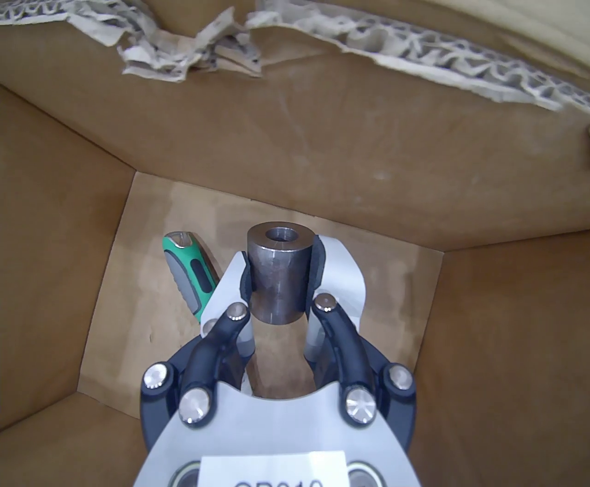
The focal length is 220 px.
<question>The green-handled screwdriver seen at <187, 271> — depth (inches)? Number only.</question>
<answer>6.9</answer>
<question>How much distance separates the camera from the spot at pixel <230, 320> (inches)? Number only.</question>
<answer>3.4</answer>
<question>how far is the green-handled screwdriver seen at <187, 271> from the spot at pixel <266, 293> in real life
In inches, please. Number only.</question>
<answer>3.3</answer>
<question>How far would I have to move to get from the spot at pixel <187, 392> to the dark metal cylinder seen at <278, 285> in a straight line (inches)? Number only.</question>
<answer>2.4</answer>
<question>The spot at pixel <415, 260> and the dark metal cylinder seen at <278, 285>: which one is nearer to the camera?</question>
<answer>dark metal cylinder seen at <278, 285></answer>
